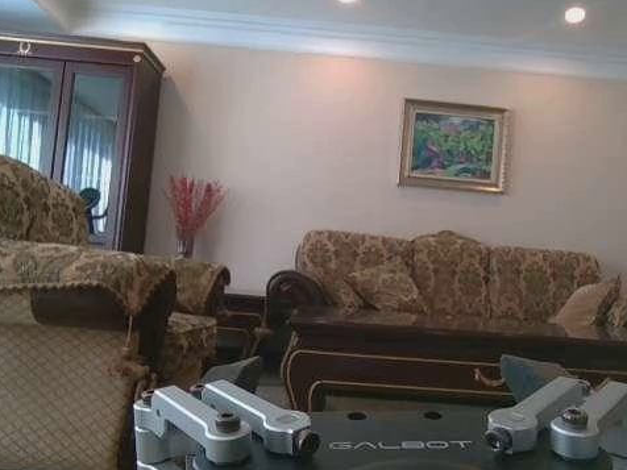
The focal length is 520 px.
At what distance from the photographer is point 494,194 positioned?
3830 mm

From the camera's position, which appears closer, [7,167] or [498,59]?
[7,167]

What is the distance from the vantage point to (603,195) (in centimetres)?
379.4

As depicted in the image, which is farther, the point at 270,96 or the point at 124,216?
the point at 270,96

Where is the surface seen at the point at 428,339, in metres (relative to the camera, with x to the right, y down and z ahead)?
(0.378, 0.341, 1.664)

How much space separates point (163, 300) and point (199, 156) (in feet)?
8.31

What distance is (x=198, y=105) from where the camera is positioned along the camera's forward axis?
3987 mm

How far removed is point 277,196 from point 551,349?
257.4cm

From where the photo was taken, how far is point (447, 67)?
3.94 meters

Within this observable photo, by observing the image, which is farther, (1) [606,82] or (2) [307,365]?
(1) [606,82]

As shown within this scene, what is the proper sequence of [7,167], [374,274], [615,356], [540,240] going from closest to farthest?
1. [615,356]
2. [7,167]
3. [374,274]
4. [540,240]

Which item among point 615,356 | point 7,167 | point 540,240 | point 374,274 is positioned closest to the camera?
point 615,356

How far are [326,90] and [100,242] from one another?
6.305ft

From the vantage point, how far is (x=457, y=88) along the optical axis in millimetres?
3917

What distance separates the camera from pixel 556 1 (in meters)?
3.31

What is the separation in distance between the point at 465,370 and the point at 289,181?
97.93 inches

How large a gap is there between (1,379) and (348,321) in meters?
1.01

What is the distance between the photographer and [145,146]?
3.80 m

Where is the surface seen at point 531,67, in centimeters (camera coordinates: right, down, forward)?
(168.5, -129.3, 390.5)

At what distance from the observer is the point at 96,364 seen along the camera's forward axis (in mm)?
1520

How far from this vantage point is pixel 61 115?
11.751 ft

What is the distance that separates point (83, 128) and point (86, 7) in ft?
3.69

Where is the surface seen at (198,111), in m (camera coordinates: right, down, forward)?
(-0.851, -0.921, 3.983)
